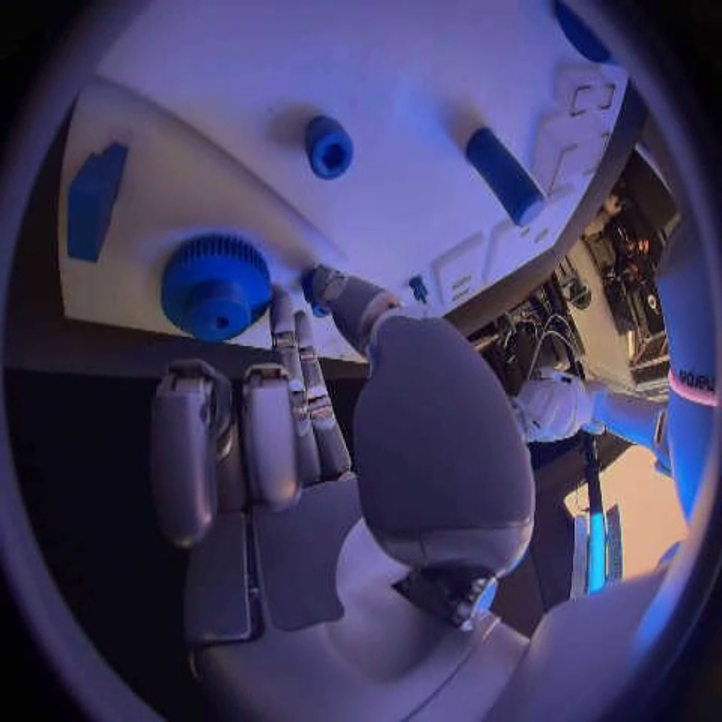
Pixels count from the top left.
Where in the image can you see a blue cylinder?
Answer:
(504, 175)
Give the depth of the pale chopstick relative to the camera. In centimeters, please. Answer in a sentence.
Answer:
I can't answer that: there isn't a pale chopstick in the photo.
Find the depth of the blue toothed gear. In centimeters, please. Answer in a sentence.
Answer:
It's roughly 8.0 cm from the lens.
